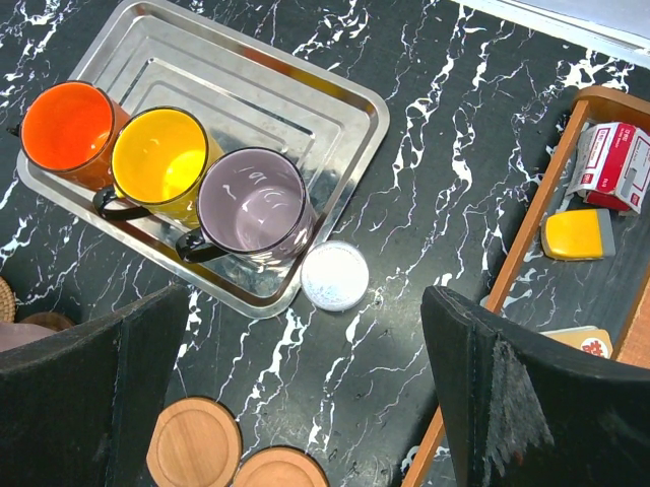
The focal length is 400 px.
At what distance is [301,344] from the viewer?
0.38 metres

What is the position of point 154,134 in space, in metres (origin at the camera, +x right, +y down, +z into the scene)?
(-0.156, -0.103, 0.363)

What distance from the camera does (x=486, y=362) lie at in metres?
0.09

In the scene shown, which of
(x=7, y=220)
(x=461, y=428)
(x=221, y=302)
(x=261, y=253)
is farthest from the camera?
(x=7, y=220)

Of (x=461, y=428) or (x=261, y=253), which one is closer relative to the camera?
(x=461, y=428)

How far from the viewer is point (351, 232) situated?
1.293 feet

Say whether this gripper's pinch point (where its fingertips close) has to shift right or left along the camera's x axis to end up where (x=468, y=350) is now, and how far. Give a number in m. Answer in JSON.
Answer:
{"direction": "right", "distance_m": 0.046}

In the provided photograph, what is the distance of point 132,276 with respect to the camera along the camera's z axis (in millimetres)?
408

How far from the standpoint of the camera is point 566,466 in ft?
0.23

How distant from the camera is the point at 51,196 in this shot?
1.388 ft

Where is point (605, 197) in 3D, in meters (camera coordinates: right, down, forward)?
(0.245, -0.044, 0.345)

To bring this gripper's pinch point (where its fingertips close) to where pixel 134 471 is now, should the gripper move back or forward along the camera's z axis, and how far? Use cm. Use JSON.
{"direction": "back", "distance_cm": 4.5}

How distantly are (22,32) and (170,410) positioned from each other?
0.48 metres

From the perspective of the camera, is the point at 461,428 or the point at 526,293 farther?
the point at 526,293

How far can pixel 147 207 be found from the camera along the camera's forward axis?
0.33m

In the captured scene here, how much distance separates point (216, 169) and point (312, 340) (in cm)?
17.8

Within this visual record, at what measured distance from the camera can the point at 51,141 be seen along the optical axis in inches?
14.63

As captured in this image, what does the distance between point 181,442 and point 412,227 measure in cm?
29.7

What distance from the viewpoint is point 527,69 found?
407mm

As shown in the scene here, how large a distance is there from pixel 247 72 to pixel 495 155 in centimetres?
27.7

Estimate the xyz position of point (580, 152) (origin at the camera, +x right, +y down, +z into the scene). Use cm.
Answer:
(24.1, -9.0, 37.4)

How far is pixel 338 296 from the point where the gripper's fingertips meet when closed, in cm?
18.4

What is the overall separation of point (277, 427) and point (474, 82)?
39.3cm

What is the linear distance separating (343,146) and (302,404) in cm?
25.5

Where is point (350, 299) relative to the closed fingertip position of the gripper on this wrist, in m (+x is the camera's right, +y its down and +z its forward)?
(0.029, 0.026, 0.179)

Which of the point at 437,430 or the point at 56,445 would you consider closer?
the point at 56,445

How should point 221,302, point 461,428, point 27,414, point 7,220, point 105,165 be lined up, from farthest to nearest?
point 7,220, point 221,302, point 105,165, point 461,428, point 27,414
